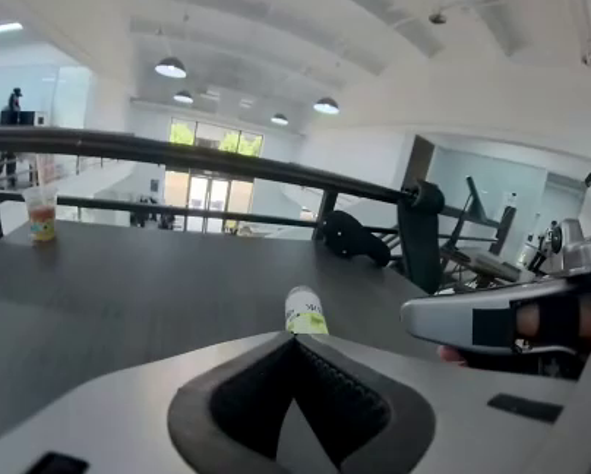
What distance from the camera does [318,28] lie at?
3137 mm

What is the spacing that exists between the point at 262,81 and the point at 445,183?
5558 mm

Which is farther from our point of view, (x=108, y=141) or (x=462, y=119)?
(x=462, y=119)

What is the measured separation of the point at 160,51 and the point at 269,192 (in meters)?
5.01

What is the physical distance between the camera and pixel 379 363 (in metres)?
0.07

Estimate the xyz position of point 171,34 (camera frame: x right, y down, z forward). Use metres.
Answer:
(-2.670, -4.351, 3.317)

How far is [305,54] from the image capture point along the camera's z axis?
13.064 feet

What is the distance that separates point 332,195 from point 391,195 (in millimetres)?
370

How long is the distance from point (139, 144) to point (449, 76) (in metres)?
4.73

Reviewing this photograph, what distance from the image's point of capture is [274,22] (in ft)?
10.12

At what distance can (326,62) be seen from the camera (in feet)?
13.55

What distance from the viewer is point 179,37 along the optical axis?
135.33 inches

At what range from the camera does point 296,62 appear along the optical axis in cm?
430.8

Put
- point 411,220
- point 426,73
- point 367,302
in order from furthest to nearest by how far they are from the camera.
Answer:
point 426,73 → point 411,220 → point 367,302

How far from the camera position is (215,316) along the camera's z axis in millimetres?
372

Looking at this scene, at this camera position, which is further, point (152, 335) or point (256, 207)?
point (256, 207)

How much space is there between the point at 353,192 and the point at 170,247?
0.81m

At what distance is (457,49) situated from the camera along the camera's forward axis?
2.64 metres

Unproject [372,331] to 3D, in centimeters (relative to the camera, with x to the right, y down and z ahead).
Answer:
(15.9, 19.7, 43.1)

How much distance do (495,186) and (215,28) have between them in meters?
6.90

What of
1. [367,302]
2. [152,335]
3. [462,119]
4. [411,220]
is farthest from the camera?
[462,119]

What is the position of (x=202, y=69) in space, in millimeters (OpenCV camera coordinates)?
(-2468, -4437, 4724)
